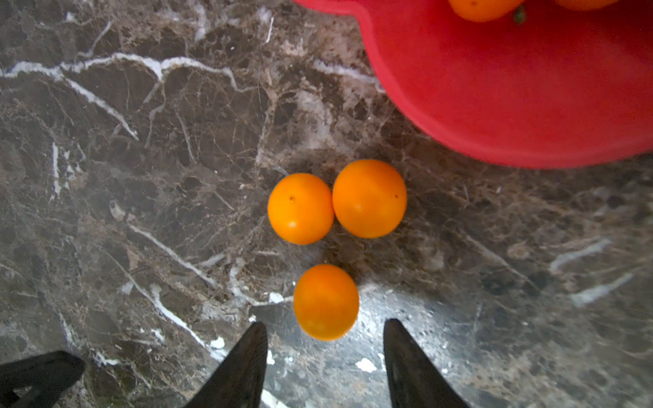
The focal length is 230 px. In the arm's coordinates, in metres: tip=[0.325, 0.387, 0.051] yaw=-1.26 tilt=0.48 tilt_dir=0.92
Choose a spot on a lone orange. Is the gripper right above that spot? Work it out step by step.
Lone orange: at (325, 302)
Spot straight below the gripper: (331, 323)
Gap right in the picture ≈ -0.004 m
Gap up in the picture ≈ 0.008 m
Picture right, in the arm's axes = (cos(yaw), sin(yaw)) = (cos(-1.26), sin(-1.26)) = (0.306, -0.952)
Picture up, in the arm's axes = (-sin(yaw), cos(yaw)) = (0.952, 0.306)
Move = gap right * picture right + gap up * picture up = -0.004 * (0.306, -0.952) + 0.008 * (0.952, 0.306) = (0.006, 0.006) m
New position = tip + move = (0.325, 0.387) + (0.006, 0.006) = (0.331, 0.393) m
Length of the move = sqrt(0.006^2 + 0.006^2) = 0.008 m
Lined up (within 0.02 m)? 0.008 < 0.02, so yes
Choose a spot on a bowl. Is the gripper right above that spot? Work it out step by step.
Bowl: at (512, 105)
Spot straight below the gripper: (331, 323)
Gap right in the picture ≈ 0.058 m
Gap up in the picture ≈ 0.080 m
Picture right, in the arm's axes = (cos(yaw), sin(yaw)) = (cos(-1.26), sin(-1.26)) = (0.306, -0.952)
Picture up, in the arm's axes = (-sin(yaw), cos(yaw)) = (0.952, 0.306)
Move = gap right * picture right + gap up * picture up = 0.058 * (0.306, -0.952) + 0.080 * (0.952, 0.306) = (0.094, -0.031) m
New position = tip + move = (0.325, 0.387) + (0.094, -0.031) = (0.419, 0.356) m
Length of the move = sqrt(0.094^2 + (-0.031)^2) = 0.099 m
Lined up (within 0.02 m)? 0.099 >= 0.02, so no
